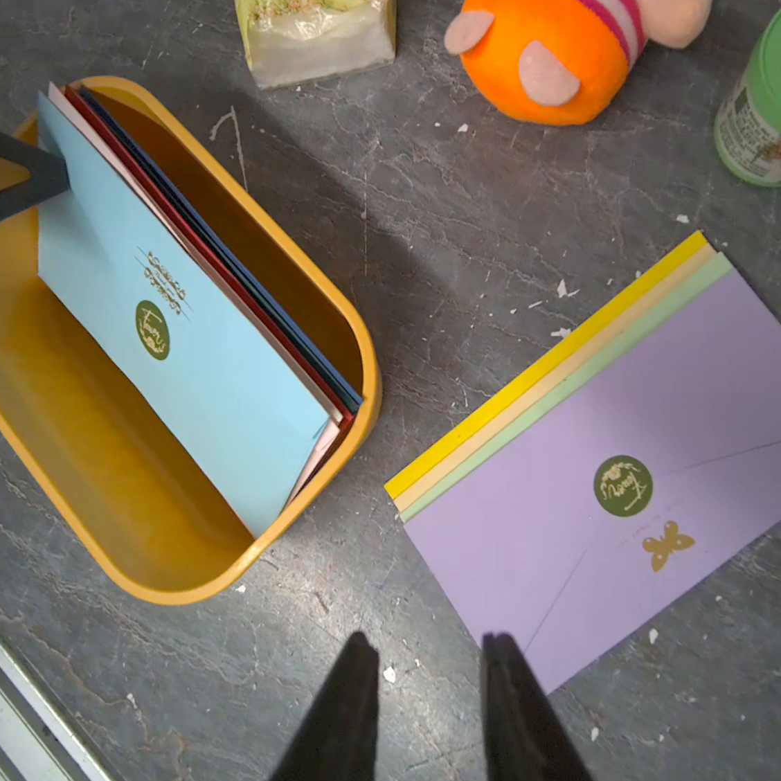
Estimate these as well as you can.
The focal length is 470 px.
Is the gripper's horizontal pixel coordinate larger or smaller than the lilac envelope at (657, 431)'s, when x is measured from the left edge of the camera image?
smaller
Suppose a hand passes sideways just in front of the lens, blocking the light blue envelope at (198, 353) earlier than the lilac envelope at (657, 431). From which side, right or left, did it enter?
left
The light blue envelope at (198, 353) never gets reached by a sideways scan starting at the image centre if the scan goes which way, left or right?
right
